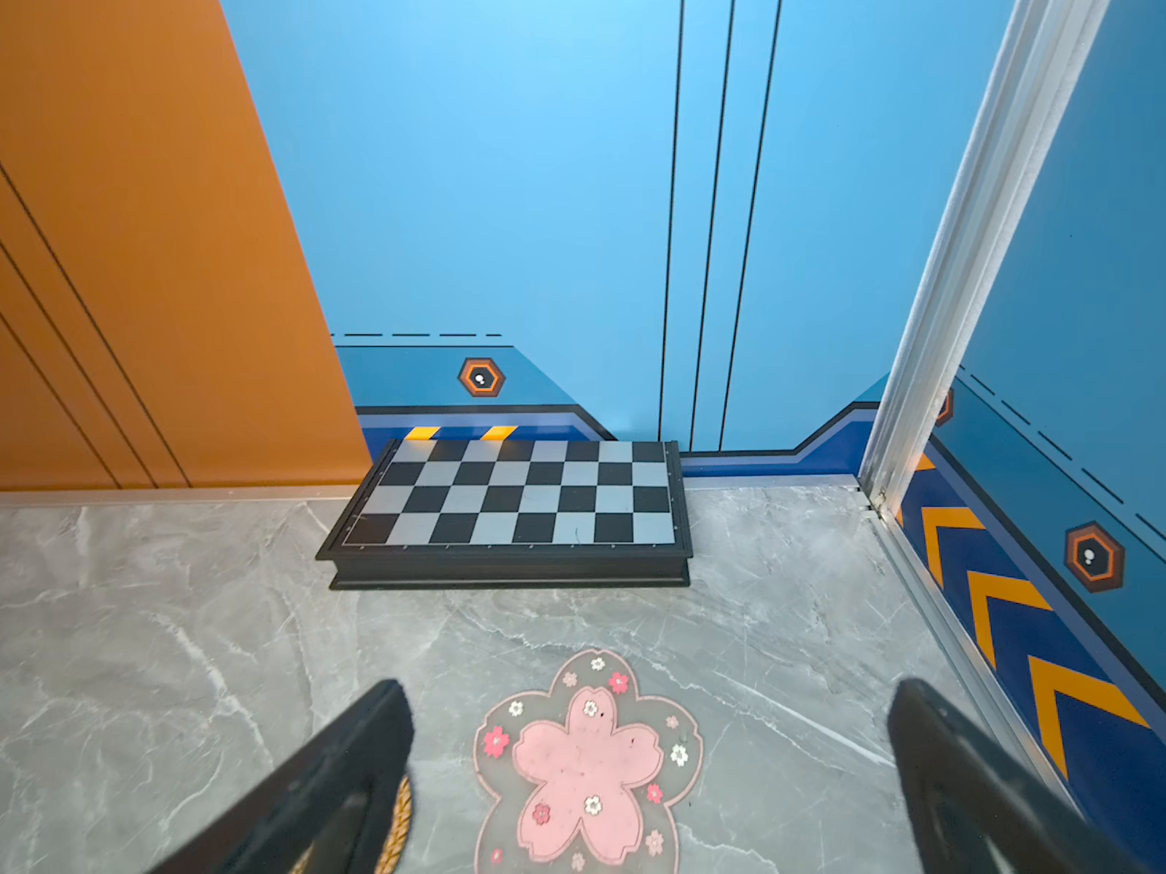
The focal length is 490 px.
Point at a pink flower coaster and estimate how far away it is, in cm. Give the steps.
Location: (589, 754)
Edges: (475, 762), (701, 762)
Size in pixels = 701 - 475 = 226 px
Actual size ~ 15.1 cm
Distance from the camera = focal length * actual size / size in pixels = 490 * 15.1 / 226 = 32.7 cm
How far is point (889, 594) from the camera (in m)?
0.442
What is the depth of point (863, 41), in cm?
37.6
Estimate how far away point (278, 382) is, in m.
0.493
